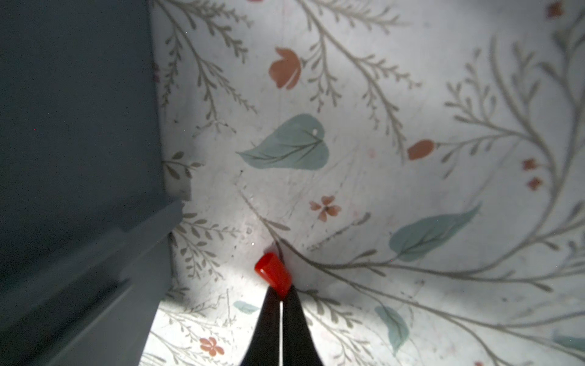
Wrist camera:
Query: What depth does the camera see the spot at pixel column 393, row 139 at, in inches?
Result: 2.7 inches.
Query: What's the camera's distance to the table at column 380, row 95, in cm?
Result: 6.5 centimetres.
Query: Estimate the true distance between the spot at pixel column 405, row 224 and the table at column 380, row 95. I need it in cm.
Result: 4.4 centimetres.
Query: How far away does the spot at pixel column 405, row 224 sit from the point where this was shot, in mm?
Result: 76 millimetres.
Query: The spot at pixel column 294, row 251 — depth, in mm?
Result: 87 millimetres.
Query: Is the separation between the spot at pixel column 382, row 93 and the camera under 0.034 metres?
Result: No.
